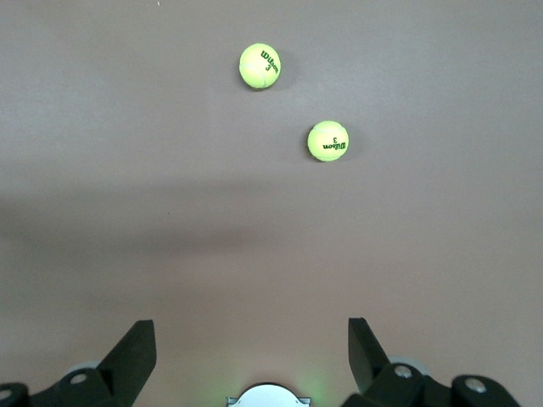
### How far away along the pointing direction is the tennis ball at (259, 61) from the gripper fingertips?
14.9 inches.

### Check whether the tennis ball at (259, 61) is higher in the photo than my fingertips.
Yes.

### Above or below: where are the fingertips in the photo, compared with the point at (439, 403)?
Above.

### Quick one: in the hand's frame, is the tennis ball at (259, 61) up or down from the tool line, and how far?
Up: 9.5 inches.

